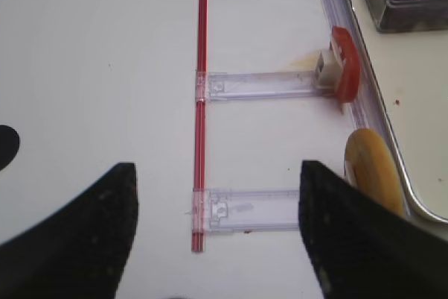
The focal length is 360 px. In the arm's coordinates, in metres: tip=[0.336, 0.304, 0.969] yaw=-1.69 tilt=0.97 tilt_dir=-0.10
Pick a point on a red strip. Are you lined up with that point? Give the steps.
Red strip: pixel (199, 168)
Where the gripper would land if lowered straight down: (225, 285)
Gap right in the image ≈ -0.023 m
Gap up in the image ≈ 0.104 m
Image right, in the arm's axes = (cos(yaw), sin(yaw)) = (cos(-1.69), sin(-1.69)) = (-0.119, -0.993)
Image up, in the arm's axes = (-sin(yaw), cos(yaw)) = (0.993, -0.119)
Move = gap right × image right + gap up × image up = -0.023 × (-0.119, -0.993) + 0.104 × (0.993, -0.119) = (0.106, 0.010) m
New position = tip + move = (0.336, 0.304) + (0.106, 0.010) = (0.442, 0.314) m
Length of the move = √(0.106² + 0.010²) = 0.106 m
Lined up (within 0.02 m)? 0.106 ≥ 0.02, so no
